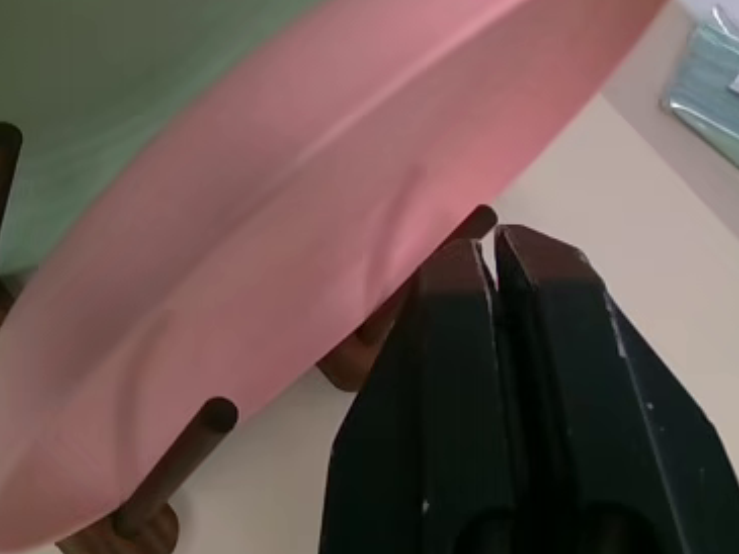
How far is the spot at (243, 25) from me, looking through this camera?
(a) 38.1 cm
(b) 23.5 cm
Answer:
(b) 23.5 cm
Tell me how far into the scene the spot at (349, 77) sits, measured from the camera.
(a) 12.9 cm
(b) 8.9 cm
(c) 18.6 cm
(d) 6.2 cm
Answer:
(b) 8.9 cm
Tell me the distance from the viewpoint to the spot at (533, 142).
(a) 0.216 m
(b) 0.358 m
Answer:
(a) 0.216 m
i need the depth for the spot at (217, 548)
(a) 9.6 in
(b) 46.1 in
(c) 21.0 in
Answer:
(a) 9.6 in
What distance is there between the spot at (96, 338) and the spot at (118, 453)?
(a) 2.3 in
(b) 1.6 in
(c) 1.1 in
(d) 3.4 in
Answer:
(d) 3.4 in
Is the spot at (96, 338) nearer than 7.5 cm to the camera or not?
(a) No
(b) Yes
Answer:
(a) No
